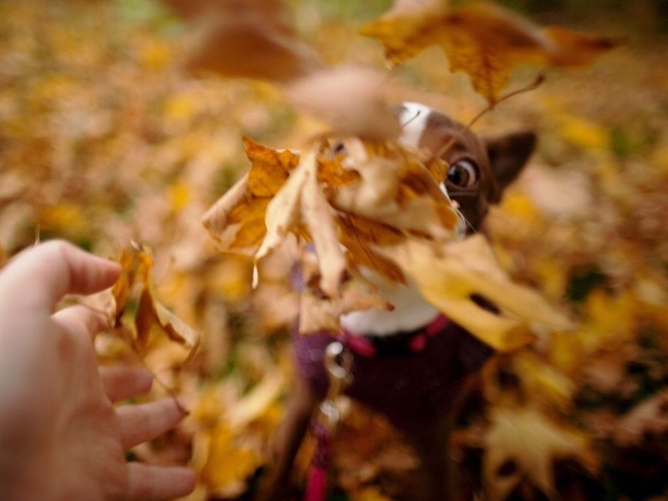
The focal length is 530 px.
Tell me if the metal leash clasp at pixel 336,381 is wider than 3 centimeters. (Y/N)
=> N
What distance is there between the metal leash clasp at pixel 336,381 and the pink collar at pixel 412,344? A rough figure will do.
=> 6 centimeters
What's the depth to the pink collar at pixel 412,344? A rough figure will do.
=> 38 centimeters
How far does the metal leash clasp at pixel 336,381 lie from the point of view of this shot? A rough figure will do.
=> 39 centimeters
